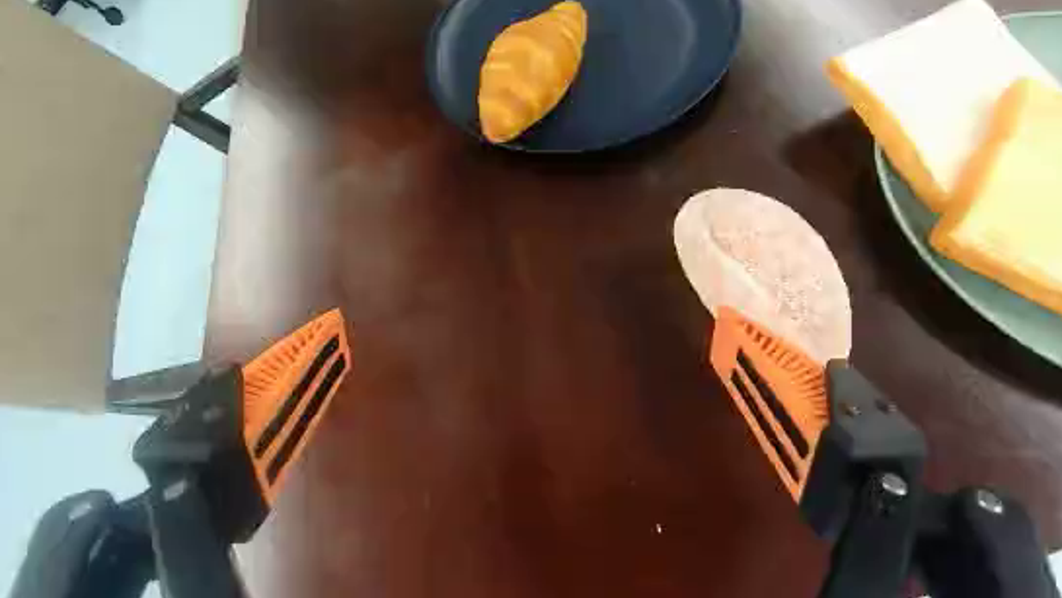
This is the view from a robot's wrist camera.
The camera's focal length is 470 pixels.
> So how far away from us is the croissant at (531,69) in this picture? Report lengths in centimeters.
32.8 cm
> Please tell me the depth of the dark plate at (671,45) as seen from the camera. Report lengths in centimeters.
37.1 cm
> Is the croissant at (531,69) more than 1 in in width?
Yes
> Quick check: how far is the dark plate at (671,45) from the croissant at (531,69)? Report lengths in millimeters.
125 mm
